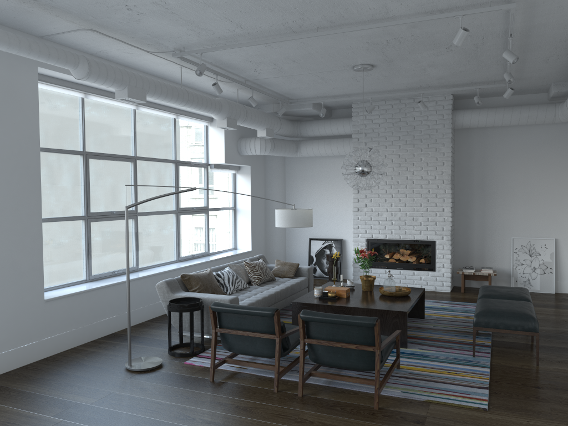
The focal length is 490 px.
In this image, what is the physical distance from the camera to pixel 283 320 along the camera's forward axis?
6319mm

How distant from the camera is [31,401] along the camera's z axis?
12.9 ft

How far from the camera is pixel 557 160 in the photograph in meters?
7.88

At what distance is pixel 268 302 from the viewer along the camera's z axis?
19.7 feet

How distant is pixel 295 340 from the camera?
181 inches

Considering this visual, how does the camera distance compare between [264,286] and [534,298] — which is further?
[534,298]

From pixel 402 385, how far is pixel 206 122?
5562 millimetres

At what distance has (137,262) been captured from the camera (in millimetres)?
6769

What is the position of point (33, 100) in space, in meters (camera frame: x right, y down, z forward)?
(-2.48, -1.11, 4.85)

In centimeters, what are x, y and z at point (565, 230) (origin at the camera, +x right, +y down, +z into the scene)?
(451, 28, 788)

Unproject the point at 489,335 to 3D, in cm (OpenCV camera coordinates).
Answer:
(234, 139, 560)

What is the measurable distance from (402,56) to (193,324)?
3.81m

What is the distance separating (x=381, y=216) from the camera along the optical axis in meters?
8.47

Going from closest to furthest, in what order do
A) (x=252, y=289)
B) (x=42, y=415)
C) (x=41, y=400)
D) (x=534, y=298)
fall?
(x=42, y=415) → (x=41, y=400) → (x=252, y=289) → (x=534, y=298)

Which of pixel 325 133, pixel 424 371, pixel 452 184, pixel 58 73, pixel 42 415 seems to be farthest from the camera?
pixel 325 133

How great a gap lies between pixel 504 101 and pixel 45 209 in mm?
16432

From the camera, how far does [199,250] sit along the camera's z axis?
40.1 meters

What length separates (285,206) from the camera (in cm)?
982

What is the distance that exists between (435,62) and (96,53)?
13.0 feet

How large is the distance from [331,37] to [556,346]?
13.1 feet

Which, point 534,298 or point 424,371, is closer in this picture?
point 424,371

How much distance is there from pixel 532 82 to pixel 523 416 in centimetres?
526

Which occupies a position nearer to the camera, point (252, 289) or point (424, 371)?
point (424, 371)
